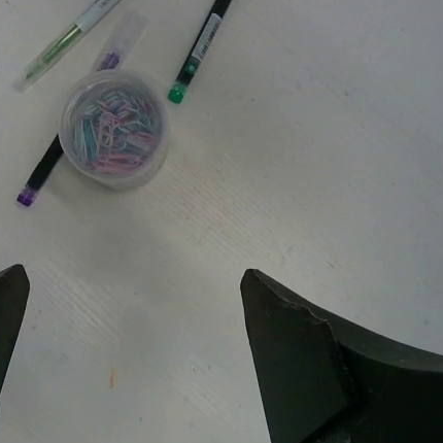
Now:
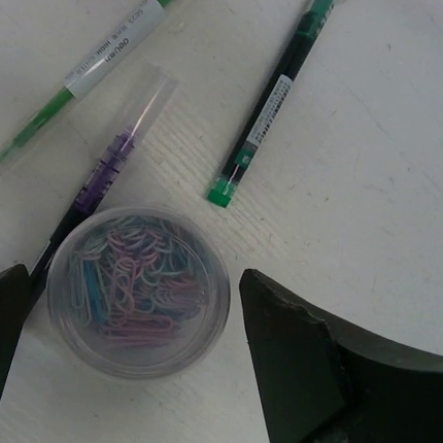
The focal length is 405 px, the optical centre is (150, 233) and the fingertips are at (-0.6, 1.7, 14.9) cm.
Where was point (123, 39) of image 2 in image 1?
out of view
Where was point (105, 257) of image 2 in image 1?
[95, 116]
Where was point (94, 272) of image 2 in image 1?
[89, 126]
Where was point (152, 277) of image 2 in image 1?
[125, 126]
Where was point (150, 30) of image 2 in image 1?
out of view
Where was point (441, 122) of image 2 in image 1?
[331, 46]
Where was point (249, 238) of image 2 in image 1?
[198, 127]
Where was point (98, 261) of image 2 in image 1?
[91, 119]
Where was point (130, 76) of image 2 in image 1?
[116, 19]
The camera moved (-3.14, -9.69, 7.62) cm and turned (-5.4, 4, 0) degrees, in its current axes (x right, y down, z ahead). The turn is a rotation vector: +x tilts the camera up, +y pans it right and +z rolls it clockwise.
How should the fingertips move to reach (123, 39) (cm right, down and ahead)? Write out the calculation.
Match in image 1: out of view, so can't triangulate
Depth by eye ≈ 16.1 cm
Right of the camera = (x − centre x) × depth / focal length = (123 − 150) × 16.1 / 405 = -1.1 cm
Down from the camera = (y − centre y) × depth / focal length = (39 − 233) × 16.1 / 405 = -7.7 cm
From the fingertips = (right, down, depth) − fingertips = (-1.1, -7.7, 16.1) − (-0.6, 1.7, 14.9) = (-0.5, -9.4, 1.2) cm
Between the fingers? no
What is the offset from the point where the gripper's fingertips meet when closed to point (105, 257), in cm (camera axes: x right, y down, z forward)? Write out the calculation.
Match in image 1: (95, 116)
Lens distortion: small
With the camera's turn undone = (95, 116) rotated by (5.4, -4, 0) degrees = (64, 72)
Shift in y = 72 − 257 = -185 px
Pixels from centre = 72 − 233 = -161 px
Depth = (focal length × move down − pixels from centre × move ahead) / shift = (405 × (-9.69) − (-161) × 7.62) / (-185) = (-3924.45 − (-1226.82)) / (-185) = -2697.63 / (-185) = 14.6 cm
Right of the camera = (x − centre x) × depth / focal length = (105 − 150) × 14.6 / 405 = -1.6 cm
Down from the camera = (y − centre y) × depth / focal length = (257 − 233) × 14.6 / 405 = 0.9 cm
From the fingertips = (right, down, depth) − fingertips = (-1.6, 0.9, 14.6) − (-0.6, 1.7, 14.9) = (-1.0, -0.8, -0.3) cm
Between the fingers? yes
